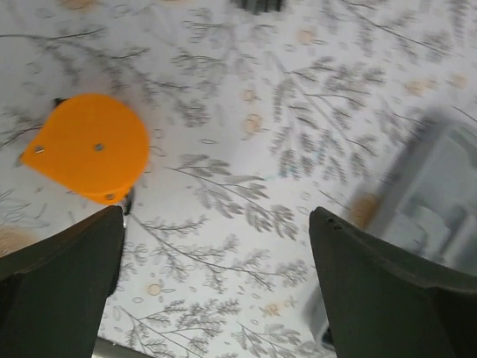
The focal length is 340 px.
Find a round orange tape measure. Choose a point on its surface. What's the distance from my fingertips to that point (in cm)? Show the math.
Where the fingertips would meet: at (214, 215), depth ≈ 14.9 cm
Round orange tape measure: at (91, 146), depth ≈ 18.7 cm
Forward = object depth − fingertip depth = 18.7 − 14.9 = 3.8 cm
Right of the fingertips ≈ -6.8 cm
Down from the fingertips ≈ -3.3 cm
Straight-line distance = √(forward² + right² + down²) = √(3.8² + (-6.8)² + (-3.3)²) = 8.5 cm
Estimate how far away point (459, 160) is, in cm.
27.5
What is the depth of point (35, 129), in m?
0.198
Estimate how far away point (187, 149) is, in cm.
22.2
